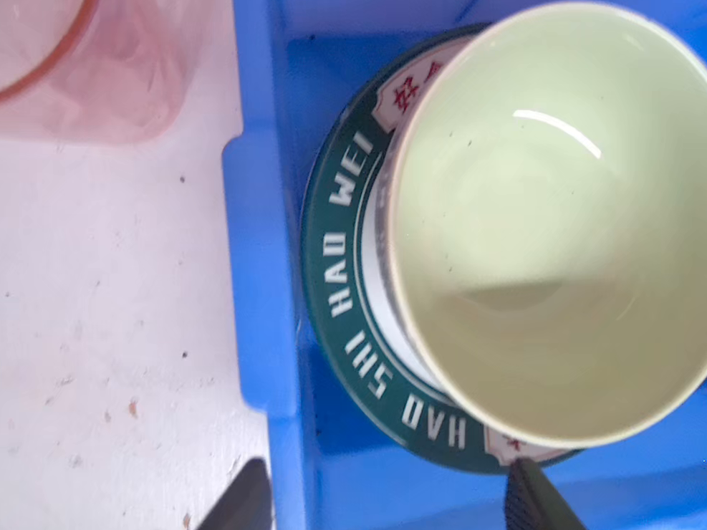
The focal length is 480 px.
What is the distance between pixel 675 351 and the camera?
0.635 feet

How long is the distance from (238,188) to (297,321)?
5.0cm

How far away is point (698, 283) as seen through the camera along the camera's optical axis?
7.65 inches

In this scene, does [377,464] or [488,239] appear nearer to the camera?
[488,239]

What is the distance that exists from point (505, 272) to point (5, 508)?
0.886ft

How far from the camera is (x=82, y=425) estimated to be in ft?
0.865

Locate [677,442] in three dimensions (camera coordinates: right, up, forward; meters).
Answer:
(0.169, -0.085, 0.247)

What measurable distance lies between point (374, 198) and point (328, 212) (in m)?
0.025

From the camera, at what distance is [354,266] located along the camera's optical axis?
22.8 cm

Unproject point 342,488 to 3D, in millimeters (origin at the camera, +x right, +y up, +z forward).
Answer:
(-4, -100, 246)

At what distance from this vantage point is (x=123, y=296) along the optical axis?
0.259 m

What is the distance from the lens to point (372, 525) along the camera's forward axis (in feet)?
0.711

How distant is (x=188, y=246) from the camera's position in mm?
260

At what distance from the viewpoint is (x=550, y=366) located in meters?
0.213

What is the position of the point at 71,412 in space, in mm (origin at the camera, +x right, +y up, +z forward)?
(-140, -68, 262)

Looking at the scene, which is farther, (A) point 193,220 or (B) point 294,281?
(A) point 193,220

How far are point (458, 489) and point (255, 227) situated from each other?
5.99 inches

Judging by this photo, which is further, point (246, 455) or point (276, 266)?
point (246, 455)

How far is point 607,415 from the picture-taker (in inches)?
7.41

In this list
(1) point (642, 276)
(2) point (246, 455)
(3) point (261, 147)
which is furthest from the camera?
(2) point (246, 455)

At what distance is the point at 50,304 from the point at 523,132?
248 mm

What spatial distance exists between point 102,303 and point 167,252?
39 mm

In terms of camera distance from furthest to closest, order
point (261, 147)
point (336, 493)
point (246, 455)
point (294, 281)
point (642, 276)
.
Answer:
1. point (246, 455)
2. point (336, 493)
3. point (642, 276)
4. point (294, 281)
5. point (261, 147)
